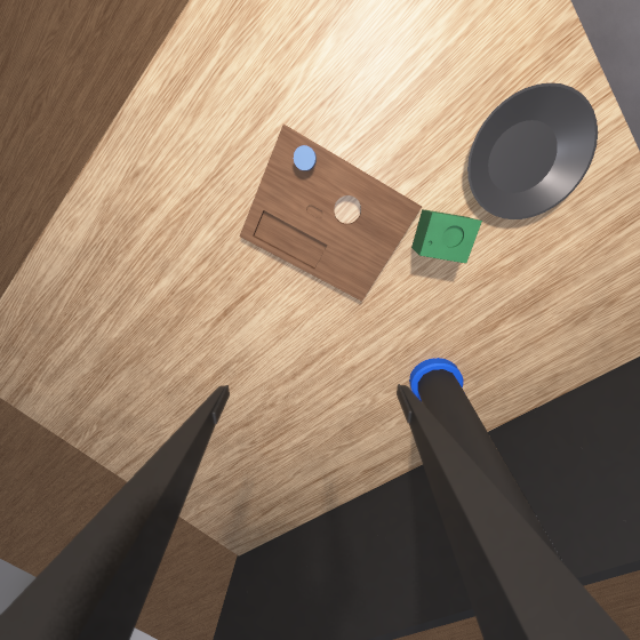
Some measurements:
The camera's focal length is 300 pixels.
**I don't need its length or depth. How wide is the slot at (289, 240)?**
42 millimeters

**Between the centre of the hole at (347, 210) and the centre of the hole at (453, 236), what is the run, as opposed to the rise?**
141 millimeters

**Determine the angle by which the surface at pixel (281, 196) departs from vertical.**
90°

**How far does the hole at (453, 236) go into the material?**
5 millimeters

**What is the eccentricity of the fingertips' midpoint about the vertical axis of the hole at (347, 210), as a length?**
61 millimeters

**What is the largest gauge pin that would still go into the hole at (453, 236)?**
28 millimeters

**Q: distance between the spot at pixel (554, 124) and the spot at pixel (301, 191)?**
329 millimeters

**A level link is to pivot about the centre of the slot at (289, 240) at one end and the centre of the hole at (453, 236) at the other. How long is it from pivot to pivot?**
223 millimeters

